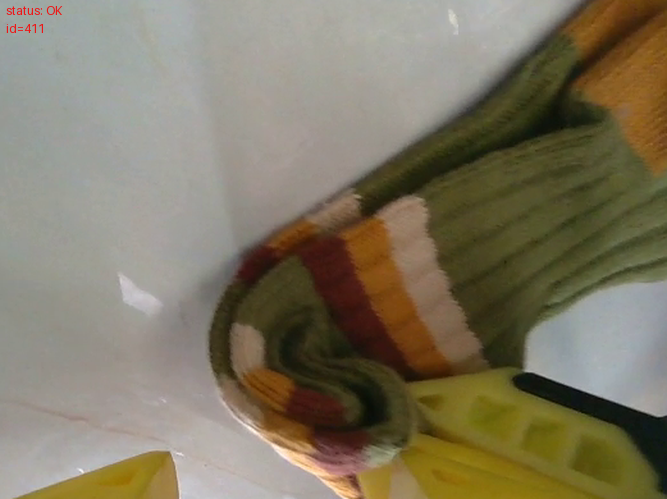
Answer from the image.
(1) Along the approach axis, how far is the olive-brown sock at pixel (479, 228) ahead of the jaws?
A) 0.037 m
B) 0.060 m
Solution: A
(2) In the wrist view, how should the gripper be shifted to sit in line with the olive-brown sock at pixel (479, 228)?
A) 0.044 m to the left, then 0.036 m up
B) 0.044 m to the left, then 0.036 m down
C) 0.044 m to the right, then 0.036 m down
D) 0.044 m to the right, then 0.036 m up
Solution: D
